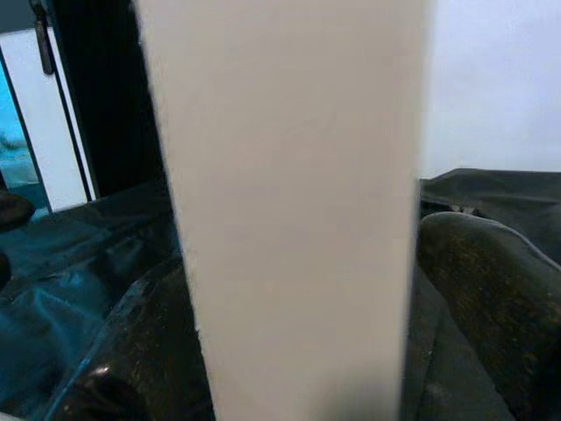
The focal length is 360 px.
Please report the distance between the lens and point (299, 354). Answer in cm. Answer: 7 centimeters
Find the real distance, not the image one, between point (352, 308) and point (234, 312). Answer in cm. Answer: 2 centimeters
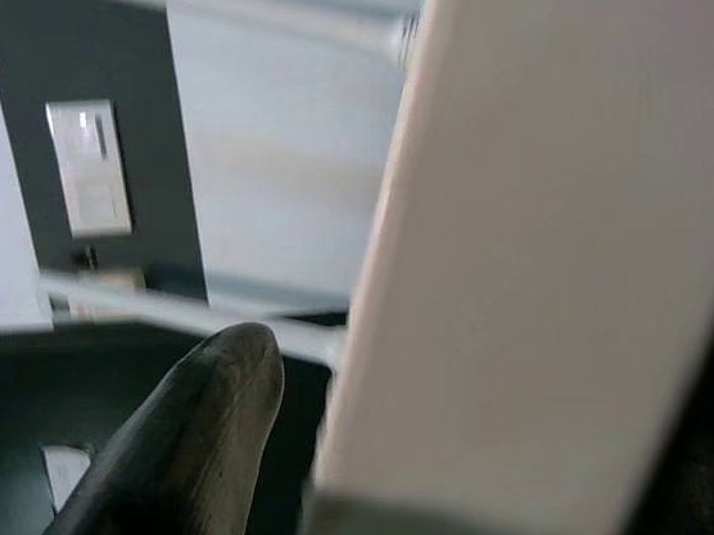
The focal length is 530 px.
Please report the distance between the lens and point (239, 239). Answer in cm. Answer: 68 centimeters
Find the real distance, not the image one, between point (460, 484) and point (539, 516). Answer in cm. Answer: 1 centimeter
